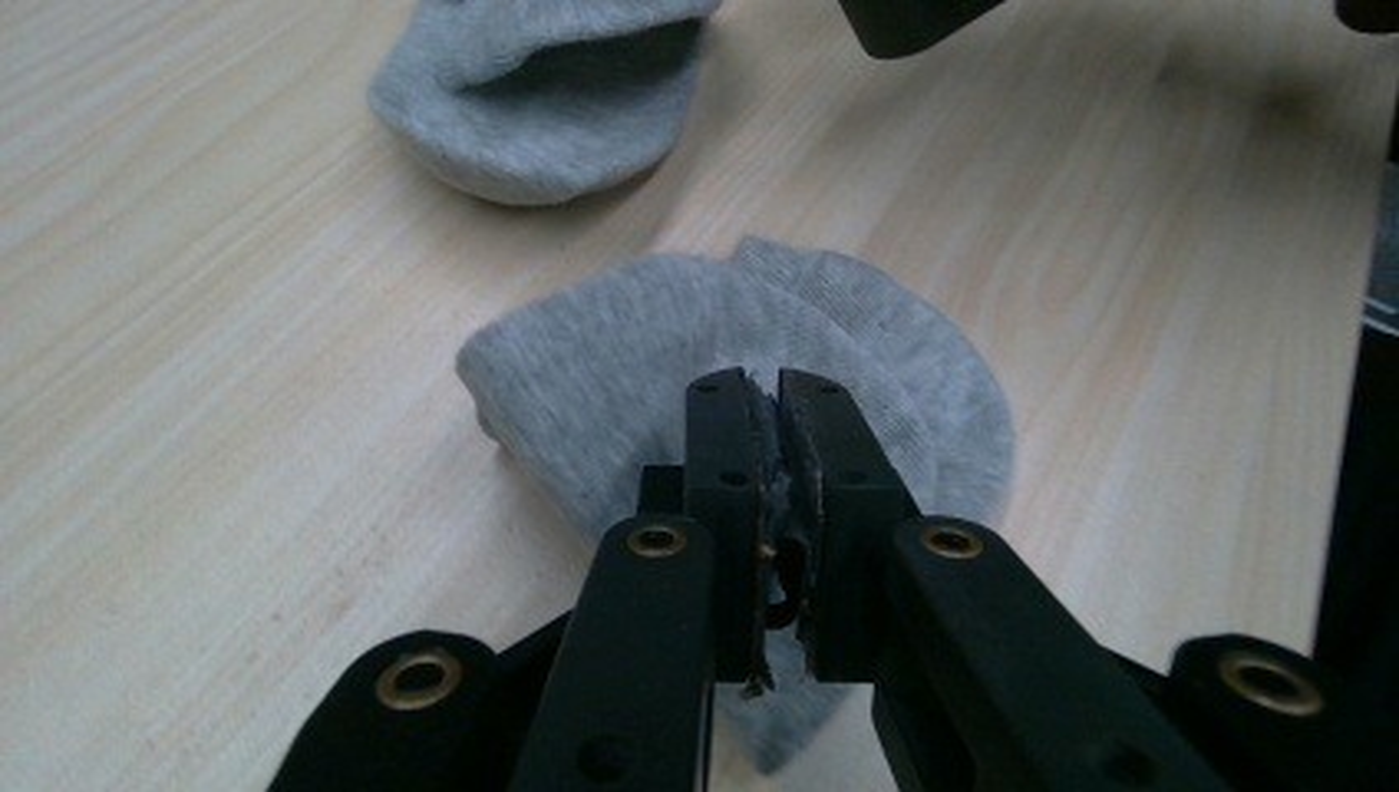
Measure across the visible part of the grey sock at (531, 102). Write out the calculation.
True size: about 7.3 cm
Endpoints: (371, 102), (687, 102)
Apparent size = 687 - 371 = 316 px
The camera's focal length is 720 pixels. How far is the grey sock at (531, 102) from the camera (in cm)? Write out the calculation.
Distance from the camera = focal length * true size / apparent size = 720 * 7.3 / 316 = 16.6 cm
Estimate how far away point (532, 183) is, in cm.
14.2
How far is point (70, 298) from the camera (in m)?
0.146
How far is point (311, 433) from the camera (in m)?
0.135
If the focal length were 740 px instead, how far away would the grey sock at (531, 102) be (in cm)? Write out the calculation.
Distance from the camera = focal length * true size / apparent size = 740 * 7.3 / 316 = 17.1 cm
